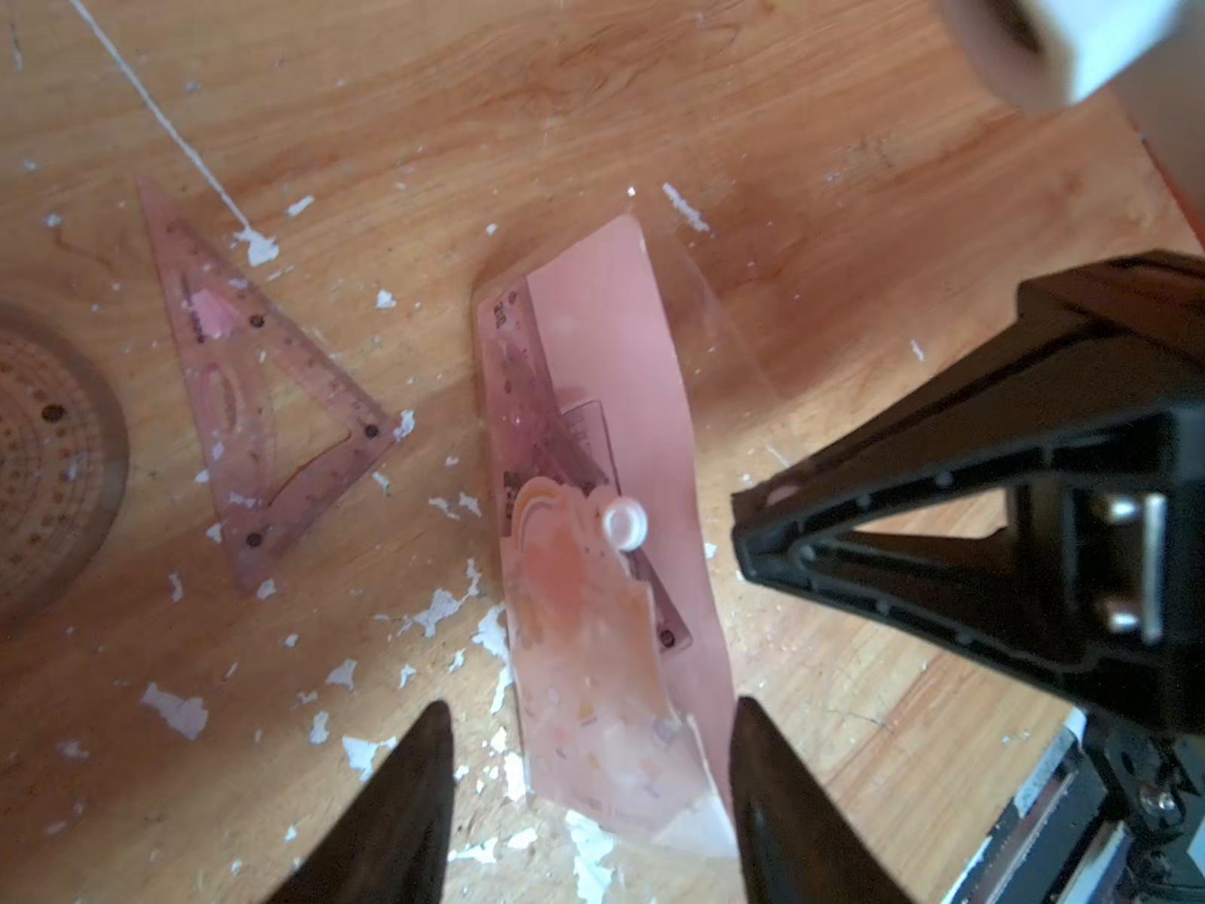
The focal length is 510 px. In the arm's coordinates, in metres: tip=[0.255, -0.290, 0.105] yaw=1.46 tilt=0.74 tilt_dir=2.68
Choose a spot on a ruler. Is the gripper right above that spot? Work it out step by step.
Ruler: at (229, 328)
Spot straight below the gripper: (514, 651)
Error right in the picture ≈ -0.097 m
Error up in the picture ≈ 0.099 m
Picture right, in the arm's axes = (cos(yaw), sin(yaw)) = (cos(1.46), sin(1.46)) = (0.111, 0.994)
Picture up, in the arm's axes = (-sin(yaw), cos(yaw)) = (-0.994, 0.111)
Move = error right × picture right + error up × picture up = -0.097 × (0.111, 0.994) + 0.099 × (-0.994, 0.111) = (-0.109, -0.085) m
Goal = tip + move = (0.255, -0.290) + (-0.109, -0.085) = (0.146, -0.375) m
Length of the move = √((-0.109)² + (-0.085)²) = 0.138 m
Lined up (within 0.02 m)? 0.138 ≥ 0.02, so no
